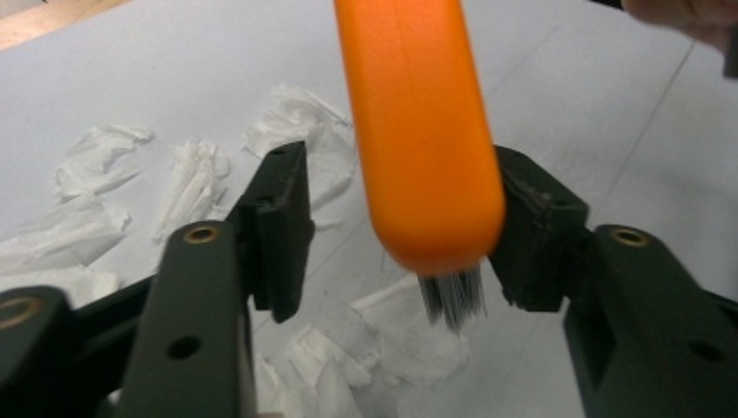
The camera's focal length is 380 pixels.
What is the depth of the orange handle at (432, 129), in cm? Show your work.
Real size ≈ 3.0 cm
Opposite edges: (359, 142), (484, 120)
Apparent size = √((484 - 359)² + (142 - 120)²) = 127 px
Distance = focal length × real size / apparent size = 380 × 3.0 / 127 = 9.0 cm
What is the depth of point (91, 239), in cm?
18.2
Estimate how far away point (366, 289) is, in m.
0.172
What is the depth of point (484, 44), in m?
0.293
